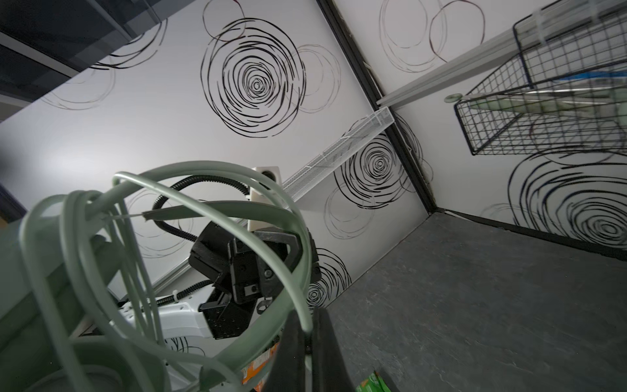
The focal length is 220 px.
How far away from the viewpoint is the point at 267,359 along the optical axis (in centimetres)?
65.3

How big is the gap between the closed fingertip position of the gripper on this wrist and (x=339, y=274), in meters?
0.765

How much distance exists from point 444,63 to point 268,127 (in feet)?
1.615

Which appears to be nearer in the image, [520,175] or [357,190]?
[520,175]

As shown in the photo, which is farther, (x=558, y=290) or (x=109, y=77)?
(x=109, y=77)

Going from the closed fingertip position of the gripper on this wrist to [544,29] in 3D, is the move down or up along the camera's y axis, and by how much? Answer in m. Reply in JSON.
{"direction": "up", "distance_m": 0.272}

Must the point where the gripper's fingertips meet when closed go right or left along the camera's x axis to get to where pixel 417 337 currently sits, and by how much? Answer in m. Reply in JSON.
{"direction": "right", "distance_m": 0.249}

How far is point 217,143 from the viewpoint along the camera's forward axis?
0.680m

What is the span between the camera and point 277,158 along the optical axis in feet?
2.369

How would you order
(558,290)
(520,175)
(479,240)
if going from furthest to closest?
(479,240) → (520,175) → (558,290)

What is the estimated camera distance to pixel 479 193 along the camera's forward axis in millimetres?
646

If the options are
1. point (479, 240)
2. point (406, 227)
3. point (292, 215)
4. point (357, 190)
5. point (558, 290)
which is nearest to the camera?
point (292, 215)

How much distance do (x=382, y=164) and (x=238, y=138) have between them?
0.511 metres

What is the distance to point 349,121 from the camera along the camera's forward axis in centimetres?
76.0

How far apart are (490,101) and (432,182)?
0.571 meters

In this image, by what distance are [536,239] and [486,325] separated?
241 mm

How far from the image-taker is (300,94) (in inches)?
28.15

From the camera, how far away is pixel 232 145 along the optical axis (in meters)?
0.689

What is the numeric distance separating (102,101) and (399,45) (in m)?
0.824

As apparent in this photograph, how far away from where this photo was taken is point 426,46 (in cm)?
52.4

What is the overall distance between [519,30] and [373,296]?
0.623 metres

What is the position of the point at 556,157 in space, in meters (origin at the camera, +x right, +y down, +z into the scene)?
(0.499, -0.072, 0.437)

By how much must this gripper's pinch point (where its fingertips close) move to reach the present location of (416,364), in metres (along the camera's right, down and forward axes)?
(0.227, 0.274, 0.355)

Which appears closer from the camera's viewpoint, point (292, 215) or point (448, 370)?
point (292, 215)

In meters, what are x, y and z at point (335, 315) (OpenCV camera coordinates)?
(0.091, 0.351, 0.684)

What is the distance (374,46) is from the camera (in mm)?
654

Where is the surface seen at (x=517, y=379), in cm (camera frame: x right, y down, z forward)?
(33.8, 27.5, 35.0)
